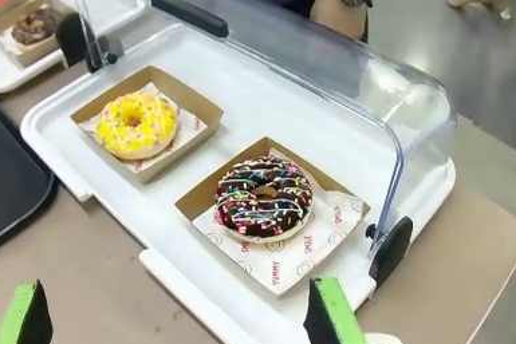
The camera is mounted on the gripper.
**Could you tell me whether the yellow donut at (x=137, y=125) would fit into a gap 50 mm wide? Answer yes or no.**
no

**Wider than 200 mm? I mean the chocolate donut at (x=266, y=194). Answer yes or no.**
no

